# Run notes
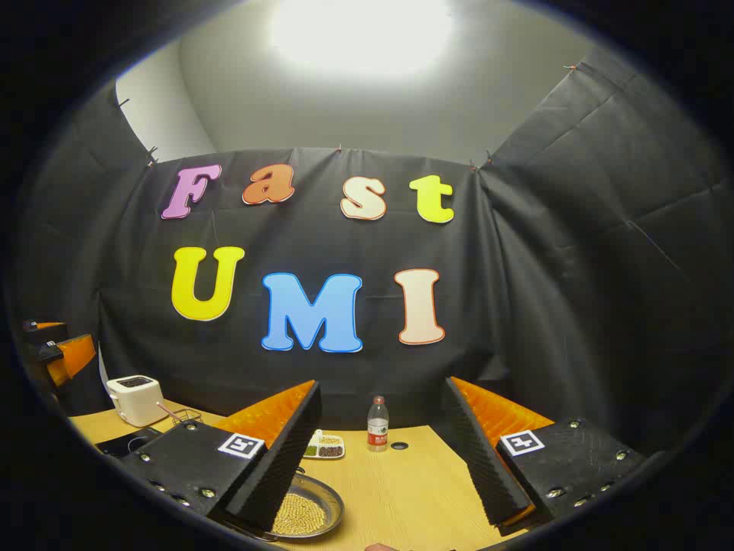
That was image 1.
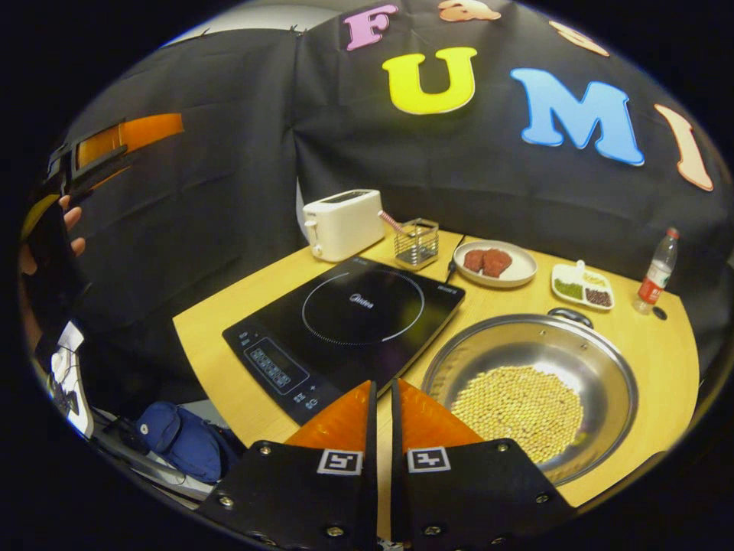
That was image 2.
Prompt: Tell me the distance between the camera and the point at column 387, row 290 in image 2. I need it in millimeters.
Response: 405 millimetres

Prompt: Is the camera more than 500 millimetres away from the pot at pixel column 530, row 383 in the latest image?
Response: nope

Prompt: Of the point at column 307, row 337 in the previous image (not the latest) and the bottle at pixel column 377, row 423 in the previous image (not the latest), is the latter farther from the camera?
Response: nope

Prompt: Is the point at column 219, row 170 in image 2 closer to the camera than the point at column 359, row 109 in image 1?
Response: yep

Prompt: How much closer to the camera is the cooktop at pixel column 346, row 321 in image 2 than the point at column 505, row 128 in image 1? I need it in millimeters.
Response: 1445 millimetres

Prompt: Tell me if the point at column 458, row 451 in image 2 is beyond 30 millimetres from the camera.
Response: yep

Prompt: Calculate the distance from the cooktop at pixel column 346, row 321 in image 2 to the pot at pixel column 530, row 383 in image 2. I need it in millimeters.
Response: 277 millimetres

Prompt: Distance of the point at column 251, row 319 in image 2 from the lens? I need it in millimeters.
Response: 341 millimetres

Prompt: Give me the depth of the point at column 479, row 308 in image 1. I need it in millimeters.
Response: 872 millimetres

